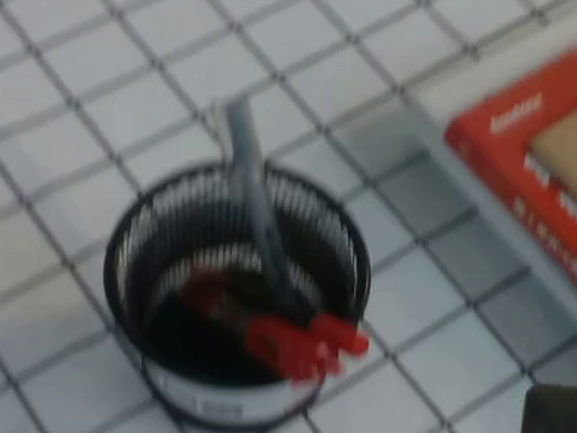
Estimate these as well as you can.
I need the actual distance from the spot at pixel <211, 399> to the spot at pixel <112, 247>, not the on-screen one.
About 6.6 centimeters.
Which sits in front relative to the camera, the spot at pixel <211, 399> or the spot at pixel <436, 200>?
The spot at pixel <211, 399>.
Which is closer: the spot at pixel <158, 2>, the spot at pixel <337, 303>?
The spot at pixel <337, 303>.
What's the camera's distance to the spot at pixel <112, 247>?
About 30.6 centimeters.
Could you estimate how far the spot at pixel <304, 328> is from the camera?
About 29.0 centimeters.
